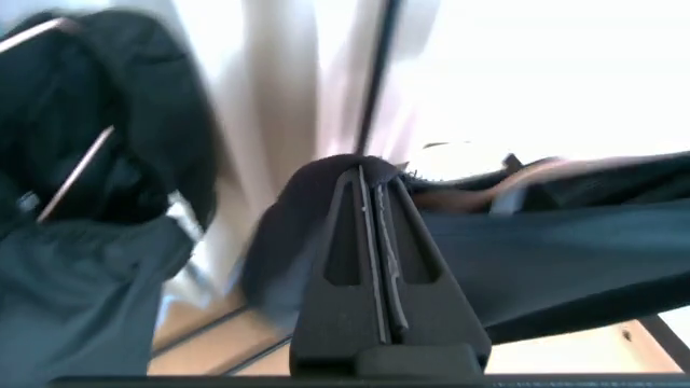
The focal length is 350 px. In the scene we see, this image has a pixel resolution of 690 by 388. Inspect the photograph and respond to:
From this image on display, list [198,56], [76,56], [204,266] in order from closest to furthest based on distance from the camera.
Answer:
[76,56] → [198,56] → [204,266]

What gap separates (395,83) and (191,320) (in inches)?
40.38

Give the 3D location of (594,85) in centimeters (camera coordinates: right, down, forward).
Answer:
(76.6, -33.0, 105.4)

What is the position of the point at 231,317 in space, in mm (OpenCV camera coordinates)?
(-385, 428, 1218)

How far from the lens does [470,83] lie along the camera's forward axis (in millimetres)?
868

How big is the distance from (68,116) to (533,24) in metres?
0.866

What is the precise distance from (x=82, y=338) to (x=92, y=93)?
24.1 centimetres

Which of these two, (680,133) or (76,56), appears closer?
(76,56)

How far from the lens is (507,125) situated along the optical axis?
1.095 metres

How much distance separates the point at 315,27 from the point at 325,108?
0.183m

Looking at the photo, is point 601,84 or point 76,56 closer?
point 76,56

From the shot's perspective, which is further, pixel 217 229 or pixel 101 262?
pixel 217 229

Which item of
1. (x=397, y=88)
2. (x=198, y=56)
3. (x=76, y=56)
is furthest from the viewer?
(x=397, y=88)

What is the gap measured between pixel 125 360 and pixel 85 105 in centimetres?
30.9

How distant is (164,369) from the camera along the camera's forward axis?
1105 millimetres

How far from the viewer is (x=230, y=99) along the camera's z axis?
0.566m

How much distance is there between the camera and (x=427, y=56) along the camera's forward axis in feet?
2.463

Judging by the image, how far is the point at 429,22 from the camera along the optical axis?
0.674 meters

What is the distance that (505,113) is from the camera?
103.3 cm

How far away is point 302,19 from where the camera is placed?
0.547 metres

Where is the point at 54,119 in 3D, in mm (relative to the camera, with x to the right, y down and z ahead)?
(-273, -72, 330)

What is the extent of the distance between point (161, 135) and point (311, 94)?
0.353 metres

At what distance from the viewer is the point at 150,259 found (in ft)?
1.379
